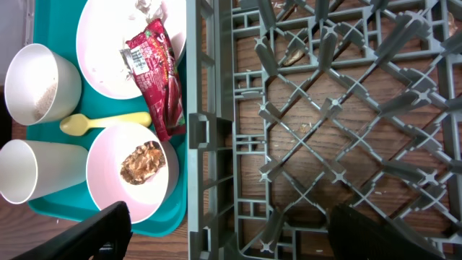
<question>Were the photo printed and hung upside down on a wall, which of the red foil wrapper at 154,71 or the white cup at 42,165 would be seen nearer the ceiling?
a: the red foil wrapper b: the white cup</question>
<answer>b</answer>
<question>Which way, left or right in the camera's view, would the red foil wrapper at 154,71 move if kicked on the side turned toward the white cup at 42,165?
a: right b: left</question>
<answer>a</answer>
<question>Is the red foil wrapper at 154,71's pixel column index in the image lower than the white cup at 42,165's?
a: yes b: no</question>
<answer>b</answer>
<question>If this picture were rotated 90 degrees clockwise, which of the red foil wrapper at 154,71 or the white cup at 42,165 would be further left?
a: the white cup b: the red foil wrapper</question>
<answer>a</answer>
